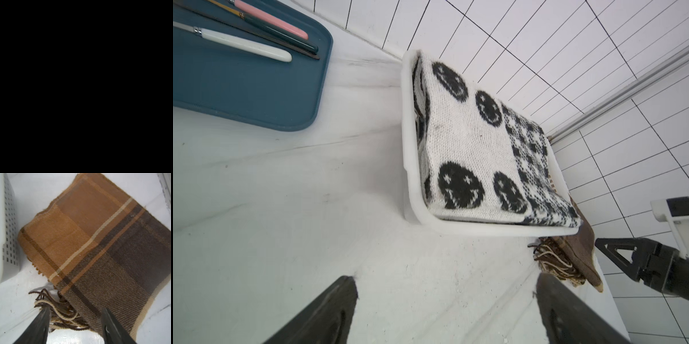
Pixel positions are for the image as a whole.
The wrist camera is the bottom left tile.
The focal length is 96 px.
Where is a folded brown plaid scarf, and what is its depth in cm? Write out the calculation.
Position in the image: (104, 239)
Opposite edges: (35, 215), (147, 310)
Span in the image = sqrt((147 - 35)^2 + (310 - 215)^2) = 147 px
Real span ≈ 25.3 cm
Depth = focal length * real span / span in the image = 96 * 25.3 / 147 = 16.5 cm
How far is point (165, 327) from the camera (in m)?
0.184
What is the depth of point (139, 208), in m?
0.191
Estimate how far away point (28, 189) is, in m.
0.244
